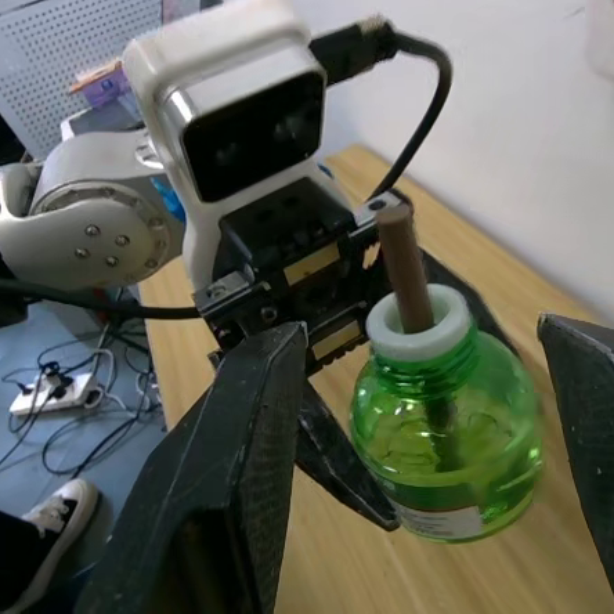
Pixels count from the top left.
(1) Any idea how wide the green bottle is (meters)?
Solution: I'd put it at 0.042 meters.
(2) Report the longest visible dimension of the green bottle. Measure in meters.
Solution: About 0.061 meters, I think.
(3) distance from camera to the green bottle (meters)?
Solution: The green bottle sits about 0.113 meters away.
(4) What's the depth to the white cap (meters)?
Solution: That's 0.107 meters.
